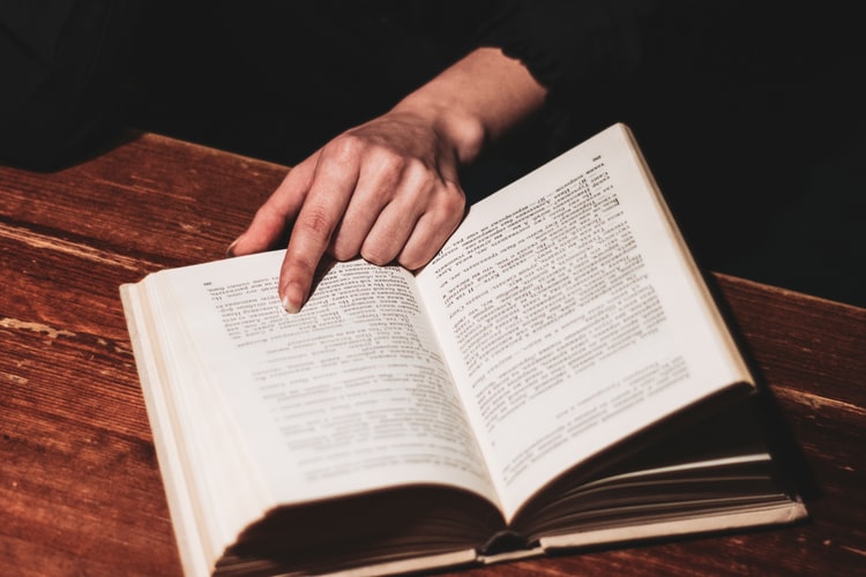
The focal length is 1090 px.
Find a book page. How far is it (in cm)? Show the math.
Location: (573, 313)
Edges: (514, 510), (607, 129)
Apparent size = √((607 − 514)² + (510 − 129)²) = 392 px
Real size ≈ 19.0 cm
Distance = focal length × real size ÷ apparent size = 1090 × 19.0 ÷ 392 = 52.8 cm
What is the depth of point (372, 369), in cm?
51.5
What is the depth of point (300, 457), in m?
0.474
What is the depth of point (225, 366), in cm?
50.7
